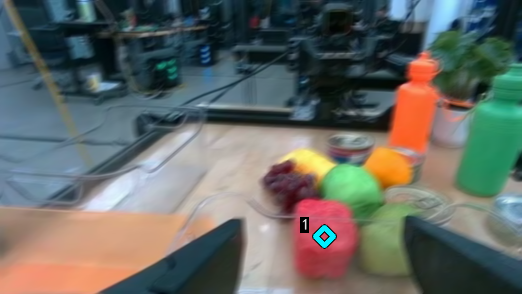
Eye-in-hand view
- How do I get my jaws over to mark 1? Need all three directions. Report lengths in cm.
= right 1.9, then down 10.3, then forward 16.2
